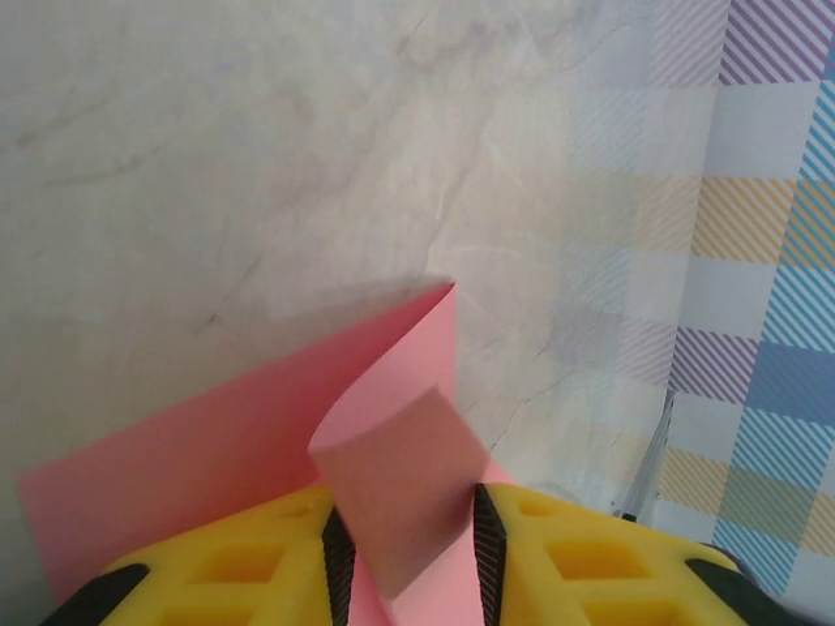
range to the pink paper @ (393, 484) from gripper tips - 0.6 centimetres
